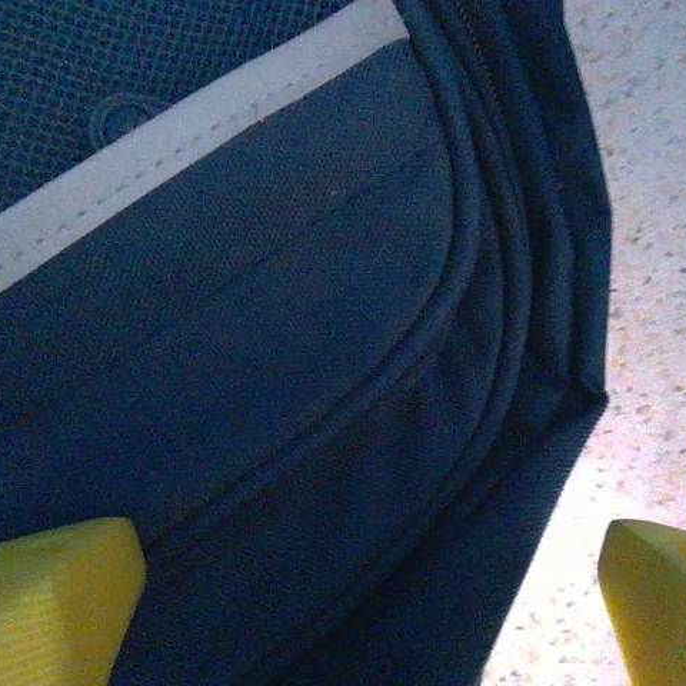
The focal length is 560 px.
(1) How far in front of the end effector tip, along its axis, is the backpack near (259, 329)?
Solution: 3.0 cm or so.
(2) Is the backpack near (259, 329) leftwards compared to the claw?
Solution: Yes.
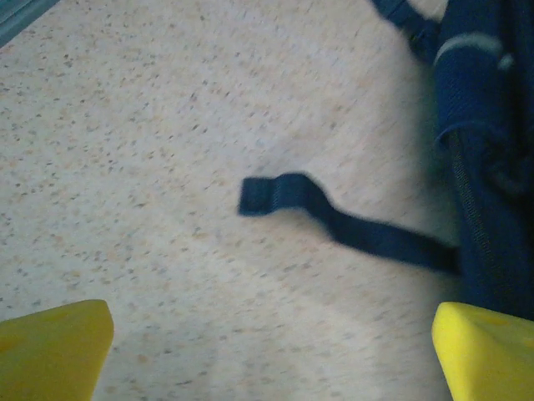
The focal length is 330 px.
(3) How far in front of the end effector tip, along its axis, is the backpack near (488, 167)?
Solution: 11.3 cm or so.
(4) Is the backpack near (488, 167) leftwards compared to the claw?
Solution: No.
